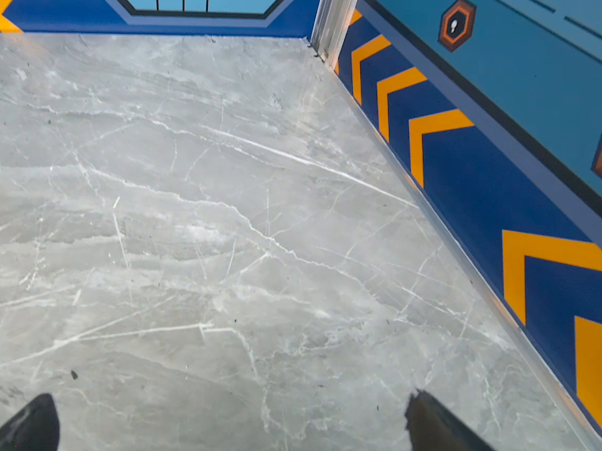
Q: Distance, the spot at (268, 79) to the spot at (192, 55) (mm)? Tell me briefly.
A: I'd say 107mm.
Q: Can you tell how far the spot at (270, 91) is from the camera (mm)? Tell me briefly.
A: 428mm or so.
Q: From the camera's point of view, is the spot at (403, 328) or the spot at (399, 32) farther away? Tell me briefly.
A: The spot at (399, 32) is further.
Q: Depth to the spot at (440, 184), please. In mm, please. Tell me briefly.
A: About 436mm.
